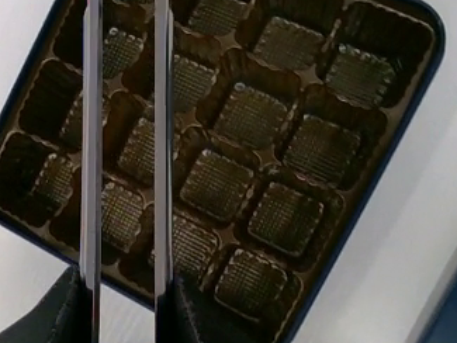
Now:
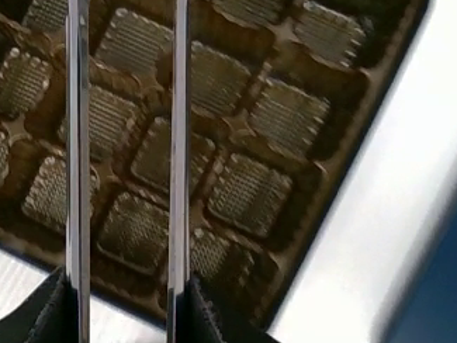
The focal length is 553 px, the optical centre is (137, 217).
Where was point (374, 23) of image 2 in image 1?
[403, 64]
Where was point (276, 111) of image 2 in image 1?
[312, 144]
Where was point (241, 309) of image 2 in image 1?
[271, 321]
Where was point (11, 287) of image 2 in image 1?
hidden
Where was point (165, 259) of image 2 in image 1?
[207, 274]
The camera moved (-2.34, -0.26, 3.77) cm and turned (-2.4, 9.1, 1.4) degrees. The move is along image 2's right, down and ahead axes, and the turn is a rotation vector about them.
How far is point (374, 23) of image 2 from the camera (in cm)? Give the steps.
Same point in image 1: (403, 64)
Lens distortion: small
With the camera's turn undone = (403, 64) rotated by (2.4, -9.1, -1.4) degrees = (300, 44)
Disparity in x = 300 - 374 = -74 px
Pixels from centre = 300 - 137 = 163 px
Depth = (focal length * move right - pixels from centre * move ahead) / disparity = (553 * (-2.34) - 163 * 3.77) / (-74) = (-1294.02 - 614.51) / (-74) = -1908.53 / (-74) = 25.8 cm
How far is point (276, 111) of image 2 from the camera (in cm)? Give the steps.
Same point in image 1: (312, 144)
Lens distortion: small
With the camera's turn undone = (312, 144) rotated by (2.4, -9.1, -1.4) degrees = (218, 120)
Disparity in x = 218 - 276 = -58 px
Pixels from centre = 218 - 137 = 81 px
Depth = (focal length * move right - pixels from centre * move ahead) / disparity = (553 * (-2.34) - 81 * 3.77) / (-58) = (-1294.02 - 305.37) / (-58) = -1599.39 / (-58) = 27.6 cm
